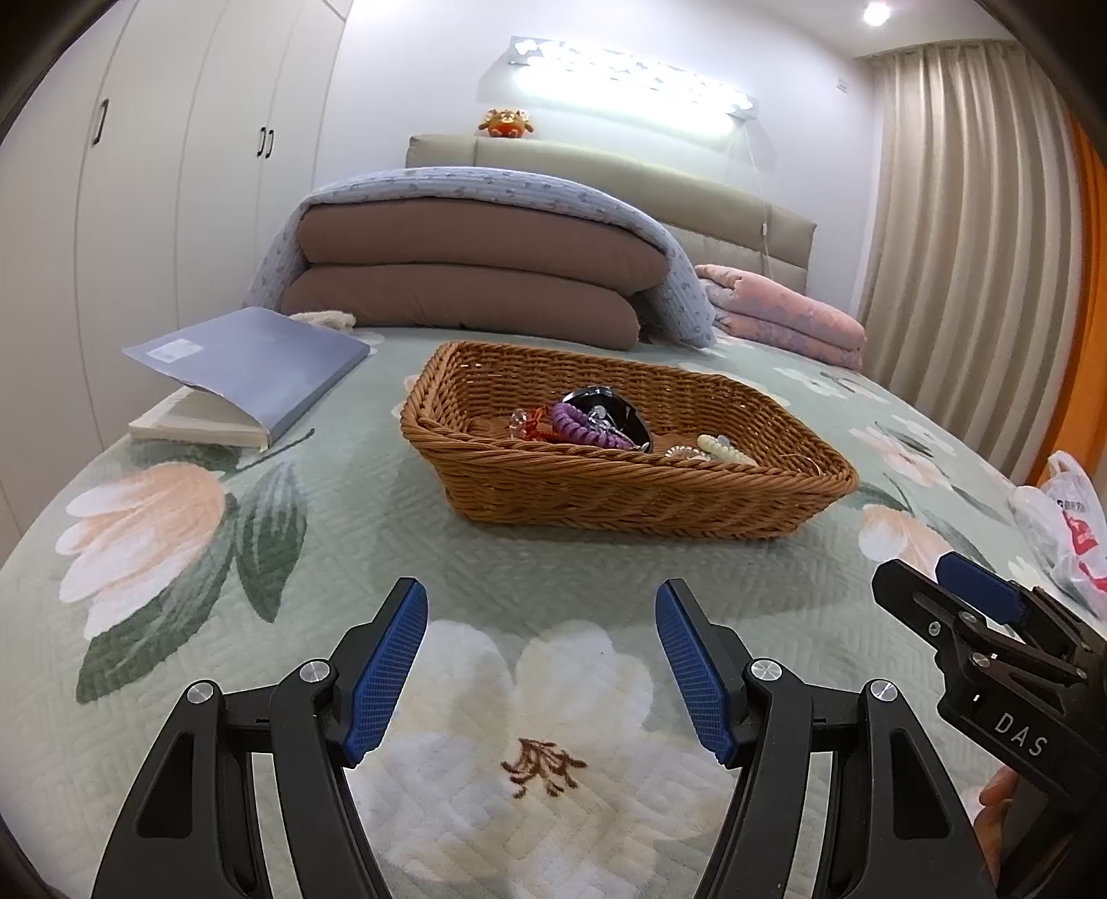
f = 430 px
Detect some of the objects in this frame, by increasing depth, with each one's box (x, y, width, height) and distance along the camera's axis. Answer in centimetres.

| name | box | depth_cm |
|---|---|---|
| purple coil hair tie | [551, 403, 83, 47] | 22.9 |
| brown wicker basket | [401, 342, 457, 196] | 29.4 |
| book | [123, 307, 247, 143] | 29.5 |
| brown folded quilt | [298, 197, 371, 100] | 56.8 |
| brown folded quilt | [280, 264, 359, 85] | 62.4 |
| pink folded blanket | [695, 264, 170, 87] | 114.3 |
| pink folded blanket | [715, 308, 146, 63] | 119.7 |
| orange plush toy | [479, 109, 55, 29] | 133.2 |

